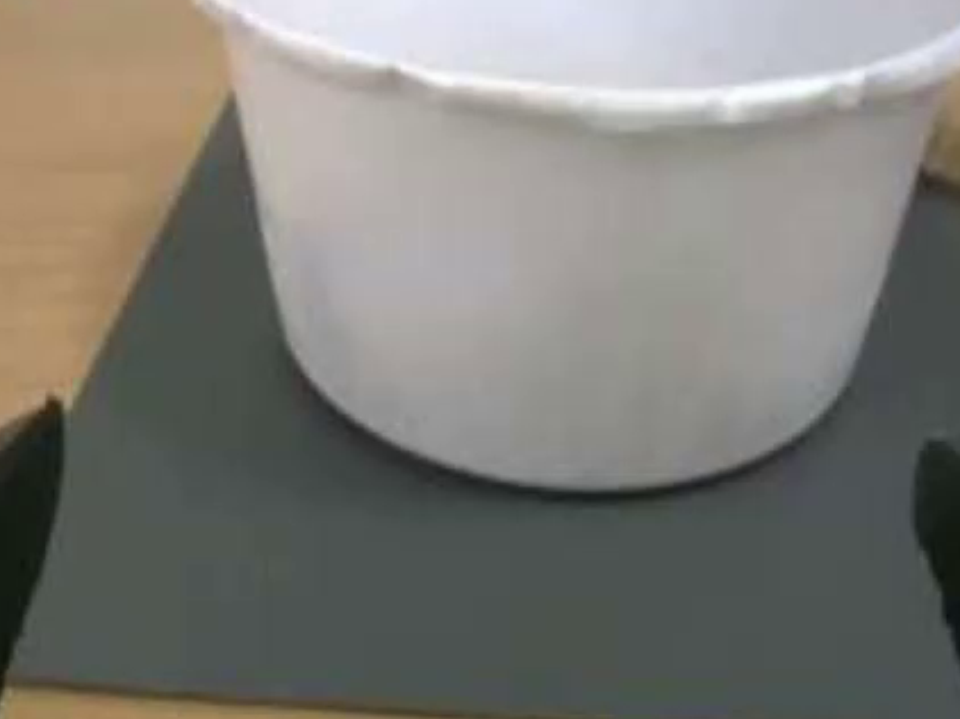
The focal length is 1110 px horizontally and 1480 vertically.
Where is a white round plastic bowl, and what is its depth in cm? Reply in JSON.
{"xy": [494, 249], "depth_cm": 25.5}
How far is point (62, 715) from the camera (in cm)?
25.6
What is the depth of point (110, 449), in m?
0.316
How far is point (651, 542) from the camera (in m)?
0.282
